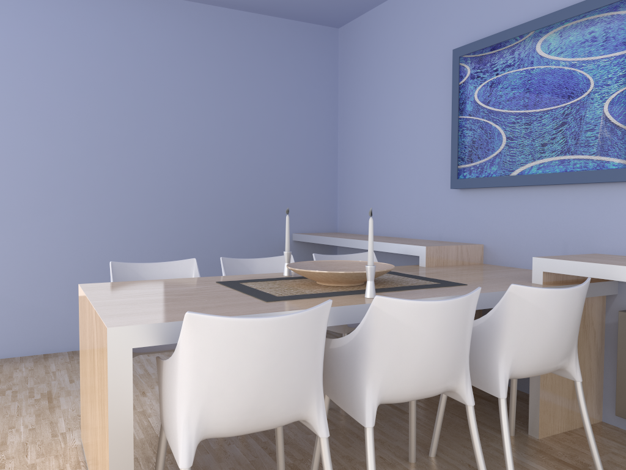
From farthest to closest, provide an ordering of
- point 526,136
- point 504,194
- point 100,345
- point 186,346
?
point 504,194 > point 526,136 > point 100,345 > point 186,346

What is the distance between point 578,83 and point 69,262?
350 cm

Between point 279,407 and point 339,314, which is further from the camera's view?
point 339,314

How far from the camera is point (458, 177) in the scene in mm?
3502

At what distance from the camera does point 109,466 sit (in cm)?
157

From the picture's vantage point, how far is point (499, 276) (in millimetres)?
2753

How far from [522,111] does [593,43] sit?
496 mm

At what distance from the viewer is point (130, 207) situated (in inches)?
164

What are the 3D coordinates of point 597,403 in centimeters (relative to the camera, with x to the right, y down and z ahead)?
(142, 84, 270)

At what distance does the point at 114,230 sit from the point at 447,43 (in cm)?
276

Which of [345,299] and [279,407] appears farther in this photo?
[345,299]

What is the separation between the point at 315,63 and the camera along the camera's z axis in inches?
190

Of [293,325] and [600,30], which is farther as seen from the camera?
[600,30]

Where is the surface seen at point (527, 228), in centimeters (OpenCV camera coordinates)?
(123, -4, 311)

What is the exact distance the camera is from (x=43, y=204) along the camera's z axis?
12.7 feet

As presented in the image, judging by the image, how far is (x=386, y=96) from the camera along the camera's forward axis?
14.1ft

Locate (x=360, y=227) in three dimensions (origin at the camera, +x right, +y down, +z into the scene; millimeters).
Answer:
(408, -66, 4673)

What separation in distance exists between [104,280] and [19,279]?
1.84 feet

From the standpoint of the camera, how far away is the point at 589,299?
263 centimetres

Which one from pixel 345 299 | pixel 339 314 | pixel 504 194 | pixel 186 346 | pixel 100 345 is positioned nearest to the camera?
pixel 186 346

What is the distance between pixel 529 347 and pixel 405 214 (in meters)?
2.17

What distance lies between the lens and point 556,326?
2024 mm

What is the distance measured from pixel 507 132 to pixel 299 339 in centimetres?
218
